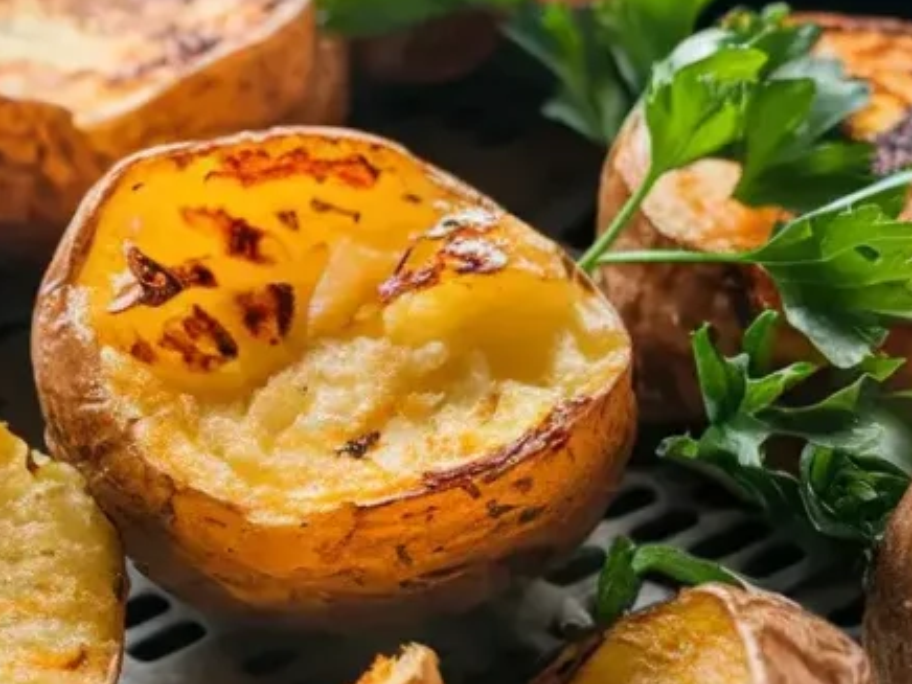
the golden brown potato near x=325, y=373_width (inches):
3
the golden brown potato near x=325, y=373 distance to camera (inches):
20
